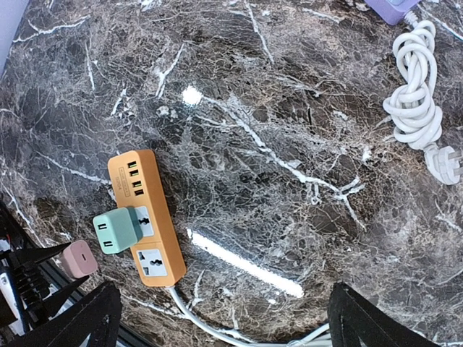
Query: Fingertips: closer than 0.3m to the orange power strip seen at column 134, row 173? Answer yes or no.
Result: yes
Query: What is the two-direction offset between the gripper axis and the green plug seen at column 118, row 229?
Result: 0.105m left, 0.059m down
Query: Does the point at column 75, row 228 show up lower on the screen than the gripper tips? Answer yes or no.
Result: no
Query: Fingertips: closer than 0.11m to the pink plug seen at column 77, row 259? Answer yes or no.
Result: no
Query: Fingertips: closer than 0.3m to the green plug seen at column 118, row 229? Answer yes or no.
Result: yes
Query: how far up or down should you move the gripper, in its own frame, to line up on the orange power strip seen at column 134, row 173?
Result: 0.024m down
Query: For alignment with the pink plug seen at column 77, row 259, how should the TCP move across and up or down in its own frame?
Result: 0.173m left, 0.109m down
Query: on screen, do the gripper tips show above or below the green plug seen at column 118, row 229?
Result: below
